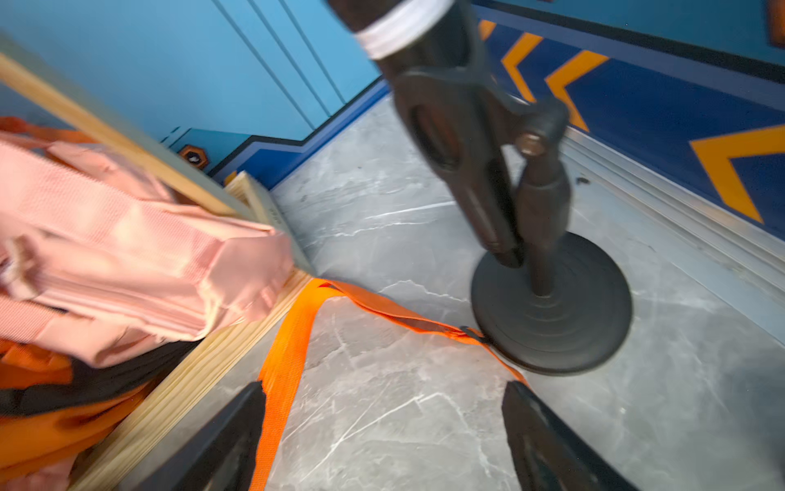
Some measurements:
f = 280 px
Q: i'm wondering: would 0.3m forward take the fingertips past the pink bag @ (91, 261)? (yes/no)
A: yes
Q: in this photo, which way does the pink bag @ (91, 261) have to slide to end up at the orange bag @ (284, 363): right or left?
A: right
Q: Would 0.07m of travel straight ahead put the fingertips further forward than the orange bag @ (284, 363)? (yes/no)
A: no
Q: With respect to the pink bag @ (91, 261), does the orange bag @ (284, 363) appear down or up in the frame?
A: down
